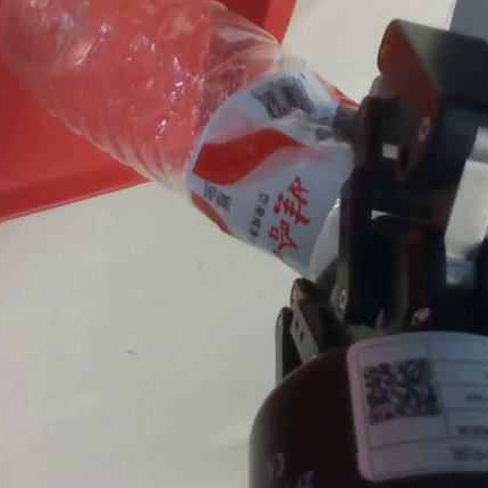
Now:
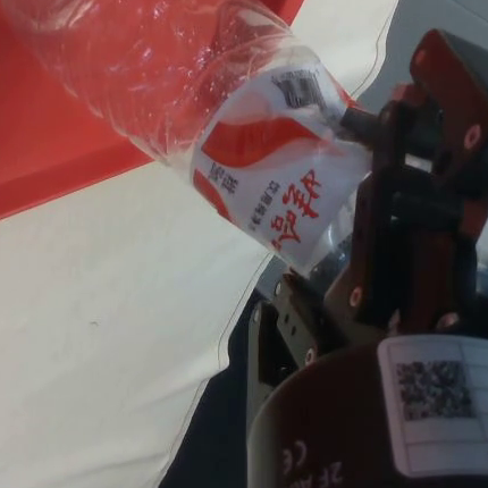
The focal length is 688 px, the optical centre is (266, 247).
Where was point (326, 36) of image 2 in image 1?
[358, 62]
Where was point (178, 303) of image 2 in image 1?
[233, 340]
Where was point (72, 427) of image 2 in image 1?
[128, 462]
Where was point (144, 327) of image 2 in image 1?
[196, 362]
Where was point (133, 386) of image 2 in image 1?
[196, 427]
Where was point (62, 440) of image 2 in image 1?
[120, 475]
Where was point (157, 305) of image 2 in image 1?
[206, 340]
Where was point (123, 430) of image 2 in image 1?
[194, 475]
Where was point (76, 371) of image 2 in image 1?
[121, 400]
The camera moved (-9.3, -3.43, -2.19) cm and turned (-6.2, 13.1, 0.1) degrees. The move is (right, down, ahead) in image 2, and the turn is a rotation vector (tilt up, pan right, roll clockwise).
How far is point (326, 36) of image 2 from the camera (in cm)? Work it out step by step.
Same point in image 1: (358, 62)
Lens distortion: small
Corrected for the turn = (358, 62) rotated by (6.2, -13.1, -0.1) degrees = (200, -20)
Parallax in x = 200 - 326 = -126 px
Pixels from centre = 200 - 266 = -66 px
Depth = (focal length * move right - pixels from centre * move ahead) / parallax = (688 * (-9.3) - (-66) * (-2.19)) / (-126) = (-6398.4 - 144.54) / (-126) = -6542.94 / (-126) = 51.9 cm
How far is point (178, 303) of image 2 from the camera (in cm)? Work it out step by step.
Same point in image 1: (233, 340)
Lens distortion: small
Corrected for the turn = (233, 340) rotated by (6.2, -13.1, -0.1) degrees = (72, 267)
Parallax in x = 72 - 178 = -106 px
Pixels from centre = 72 - 266 = -194 px
Depth = (focal length * move right - pixels from centre * move ahead) / parallax = (688 * (-9.3) - (-194) * (-2.19)) / (-106) = (-6398.4 - 424.86) / (-106) = -6823.26 / (-106) = 64.4 cm
